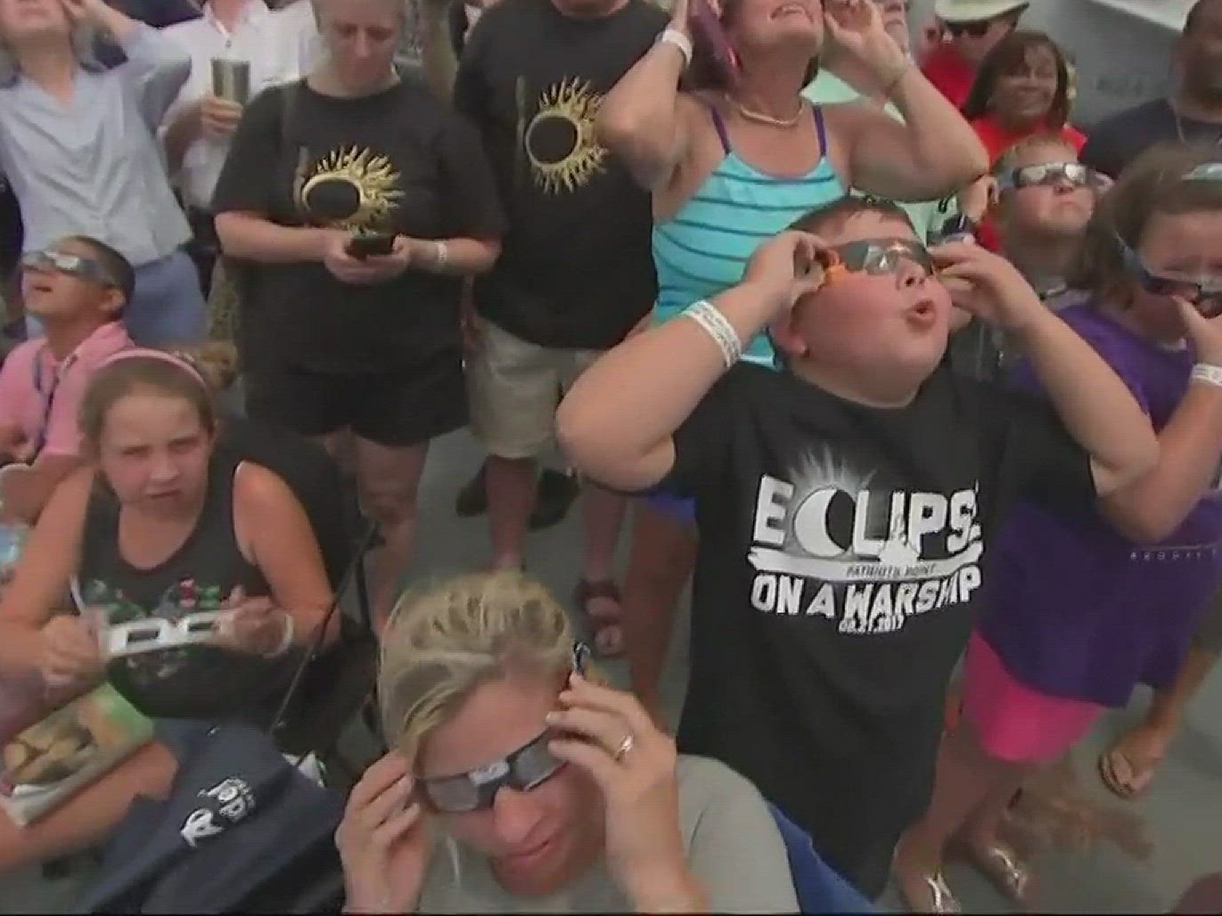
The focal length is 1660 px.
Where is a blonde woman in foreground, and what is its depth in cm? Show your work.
Pixel: (539, 781)
Edges: (381, 702), (796, 904)
Apparent size = sqrt((796 - 381)^2 + (904 - 702)^2) = 462 px
True size: about 41.9 cm
Distance = focal length * true size / apparent size = 1660 * 41.9 / 462 = 150.5 cm
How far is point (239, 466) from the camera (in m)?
2.303
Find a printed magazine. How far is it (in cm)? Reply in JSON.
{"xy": [36, 739], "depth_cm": 214.7}
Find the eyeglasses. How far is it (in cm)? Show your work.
Pixel: (495, 778)
Edges: (428, 802), (556, 756)
Apparent size = sqrt((556 - 428)^2 + (802 - 756)^2) = 136 px
True size: about 12.5 cm
Distance = focal length * true size / apparent size = 1660 * 12.5 / 136 = 152.6 cm
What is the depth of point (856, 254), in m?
1.762
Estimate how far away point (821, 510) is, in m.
1.787
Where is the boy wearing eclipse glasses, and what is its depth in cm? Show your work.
Pixel: (847, 499)
Edges: (821, 853), (888, 206)
Apparent size = sqrt((888 - 821)^2 + (853 - 206)^2) = 650 px
True size: about 70.7 cm
Distance = focal length * true size / apparent size = 1660 * 70.7 / 650 = 180.6 cm
